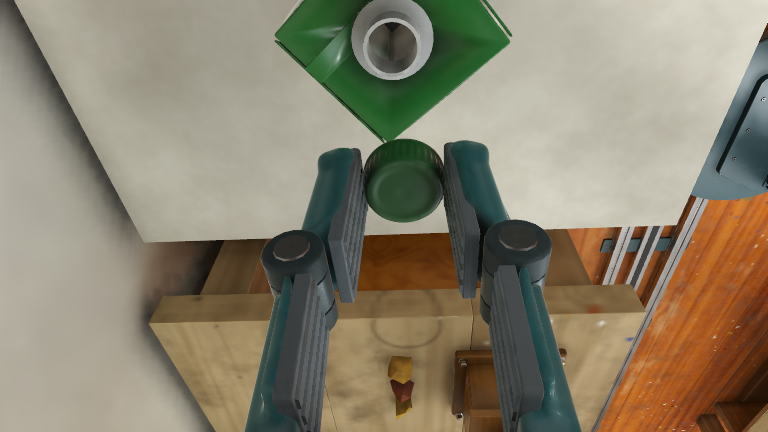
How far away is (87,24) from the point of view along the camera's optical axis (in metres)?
0.388

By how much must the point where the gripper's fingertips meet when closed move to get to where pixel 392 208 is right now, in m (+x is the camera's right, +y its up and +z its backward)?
(-0.003, -0.001, -0.009)

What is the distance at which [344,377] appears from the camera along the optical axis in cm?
61.8

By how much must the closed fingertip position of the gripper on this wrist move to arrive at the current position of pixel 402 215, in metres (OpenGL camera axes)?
(0.000, -0.004, -0.011)

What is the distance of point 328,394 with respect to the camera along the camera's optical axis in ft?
2.122

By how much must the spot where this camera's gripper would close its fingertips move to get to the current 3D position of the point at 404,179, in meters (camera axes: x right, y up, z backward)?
(0.000, 0.007, -0.002)

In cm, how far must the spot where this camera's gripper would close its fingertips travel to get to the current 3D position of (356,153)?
2.2

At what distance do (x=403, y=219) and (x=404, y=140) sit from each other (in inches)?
1.02

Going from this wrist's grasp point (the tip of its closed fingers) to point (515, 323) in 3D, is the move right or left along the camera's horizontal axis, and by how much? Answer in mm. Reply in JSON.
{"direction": "right", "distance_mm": 19}

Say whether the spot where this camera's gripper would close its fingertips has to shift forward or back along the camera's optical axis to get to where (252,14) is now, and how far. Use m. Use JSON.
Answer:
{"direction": "forward", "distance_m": 0.244}

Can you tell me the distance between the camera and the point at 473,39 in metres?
0.174

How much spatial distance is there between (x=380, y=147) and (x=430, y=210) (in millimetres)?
26

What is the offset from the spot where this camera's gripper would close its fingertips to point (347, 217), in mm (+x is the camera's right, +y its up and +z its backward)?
(-16, -4, 20)

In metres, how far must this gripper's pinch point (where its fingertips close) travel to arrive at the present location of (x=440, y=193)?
0.013

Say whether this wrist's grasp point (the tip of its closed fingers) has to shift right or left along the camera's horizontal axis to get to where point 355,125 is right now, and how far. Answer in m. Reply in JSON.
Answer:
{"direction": "left", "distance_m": 0.035}

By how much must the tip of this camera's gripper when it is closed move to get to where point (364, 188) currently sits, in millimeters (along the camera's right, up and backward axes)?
(-12, 5, -5)

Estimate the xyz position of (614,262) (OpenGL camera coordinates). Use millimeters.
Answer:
(826, -167, -1596)

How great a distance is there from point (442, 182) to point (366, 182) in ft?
0.078

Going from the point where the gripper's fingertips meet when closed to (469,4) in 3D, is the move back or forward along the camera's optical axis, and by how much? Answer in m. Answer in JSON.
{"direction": "forward", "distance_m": 0.030}

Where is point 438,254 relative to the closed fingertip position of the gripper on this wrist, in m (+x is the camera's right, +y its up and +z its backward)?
(0.090, -0.072, -0.651)
